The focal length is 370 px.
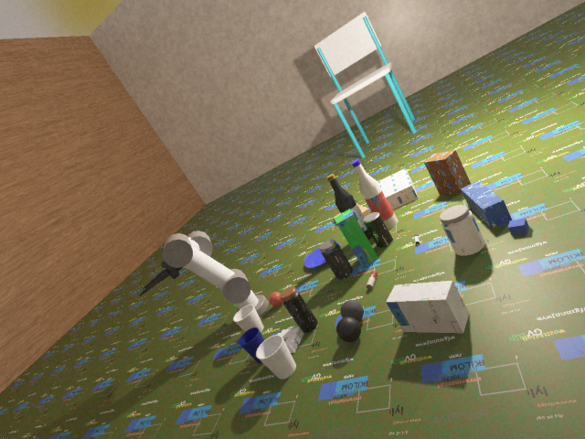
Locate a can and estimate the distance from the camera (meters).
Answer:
(377, 230), 1.355 meters

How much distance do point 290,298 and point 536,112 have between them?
57.33 inches

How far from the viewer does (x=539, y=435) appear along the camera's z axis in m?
0.593

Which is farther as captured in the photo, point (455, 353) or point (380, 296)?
point (380, 296)

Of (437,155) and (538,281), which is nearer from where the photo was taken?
(538,281)

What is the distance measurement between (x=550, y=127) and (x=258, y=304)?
1.358 metres

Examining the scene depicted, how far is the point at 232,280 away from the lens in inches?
54.71

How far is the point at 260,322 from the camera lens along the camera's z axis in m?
1.332

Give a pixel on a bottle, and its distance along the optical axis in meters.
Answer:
(375,196), 1.446 meters

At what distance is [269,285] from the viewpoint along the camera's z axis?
1640 mm

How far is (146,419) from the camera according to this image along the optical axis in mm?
1237

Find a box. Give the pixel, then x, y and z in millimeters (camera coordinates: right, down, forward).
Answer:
(429, 307), at (313, 202, 856)

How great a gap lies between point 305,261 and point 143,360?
0.874 meters

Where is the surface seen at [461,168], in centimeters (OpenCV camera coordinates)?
(63.7, -19.2, 141.6)

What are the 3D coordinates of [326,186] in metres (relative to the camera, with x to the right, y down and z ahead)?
(0.235, -0.230, 2.557)

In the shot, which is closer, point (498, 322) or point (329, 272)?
point (498, 322)

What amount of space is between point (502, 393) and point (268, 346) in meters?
0.605

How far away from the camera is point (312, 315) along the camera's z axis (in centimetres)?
116.8

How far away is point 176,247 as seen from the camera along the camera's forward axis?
1314 mm

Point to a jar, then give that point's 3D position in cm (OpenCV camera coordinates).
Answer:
(462,230), at (47.1, 3.2, 104.0)

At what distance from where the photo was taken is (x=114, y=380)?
65.29 inches
